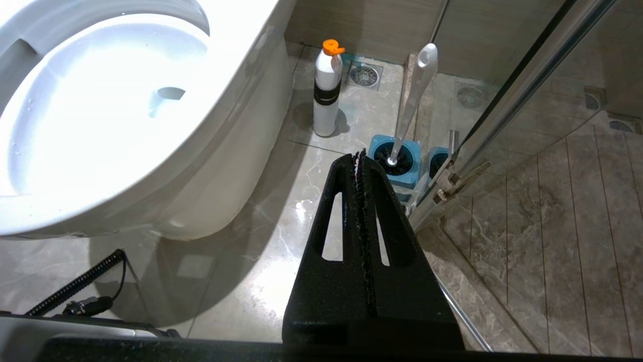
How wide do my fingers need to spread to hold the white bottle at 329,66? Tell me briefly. Roughly 5.5 cm.
